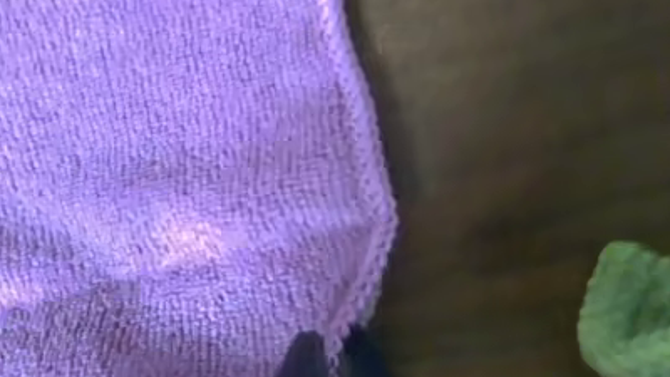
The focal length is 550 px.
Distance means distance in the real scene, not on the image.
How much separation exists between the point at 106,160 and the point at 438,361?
80mm

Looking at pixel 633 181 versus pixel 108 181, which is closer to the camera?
pixel 633 181

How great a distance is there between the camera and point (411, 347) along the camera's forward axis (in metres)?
0.103

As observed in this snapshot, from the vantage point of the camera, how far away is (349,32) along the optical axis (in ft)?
0.343

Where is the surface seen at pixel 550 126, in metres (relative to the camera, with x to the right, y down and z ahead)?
(0.038, -0.011, 0.095)

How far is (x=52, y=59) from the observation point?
0.398 feet

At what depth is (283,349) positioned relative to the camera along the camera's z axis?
106 millimetres

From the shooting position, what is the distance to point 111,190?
0.381ft

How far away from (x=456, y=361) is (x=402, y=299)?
0.015 meters

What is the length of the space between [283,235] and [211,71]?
3.7cm

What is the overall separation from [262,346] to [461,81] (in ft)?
0.208

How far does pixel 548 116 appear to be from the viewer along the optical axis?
9.5cm

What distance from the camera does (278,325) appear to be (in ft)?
0.349

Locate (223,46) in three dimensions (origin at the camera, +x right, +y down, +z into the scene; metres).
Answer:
(-0.023, -0.029, 0.111)

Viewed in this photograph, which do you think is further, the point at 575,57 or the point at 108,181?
the point at 108,181

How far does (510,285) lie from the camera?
9.8 cm

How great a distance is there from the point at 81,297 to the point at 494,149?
0.092 m

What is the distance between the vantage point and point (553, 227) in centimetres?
9.6

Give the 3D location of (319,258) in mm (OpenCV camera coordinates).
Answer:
(-3, 13, 105)

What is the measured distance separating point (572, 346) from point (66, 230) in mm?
105
